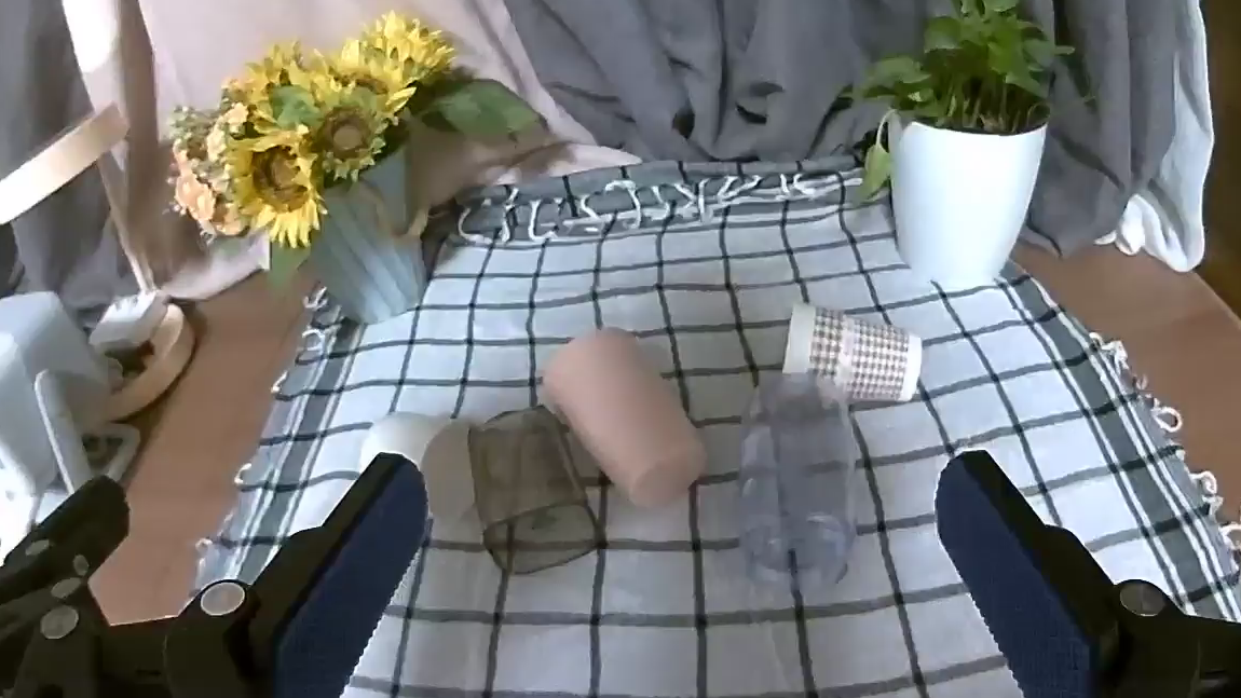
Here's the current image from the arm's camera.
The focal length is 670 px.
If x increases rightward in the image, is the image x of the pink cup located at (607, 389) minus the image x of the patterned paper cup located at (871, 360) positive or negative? negative
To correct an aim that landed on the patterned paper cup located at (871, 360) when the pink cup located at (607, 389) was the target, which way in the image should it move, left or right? left
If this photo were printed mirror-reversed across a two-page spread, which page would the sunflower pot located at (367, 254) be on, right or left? right
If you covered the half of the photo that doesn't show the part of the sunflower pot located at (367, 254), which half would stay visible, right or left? left
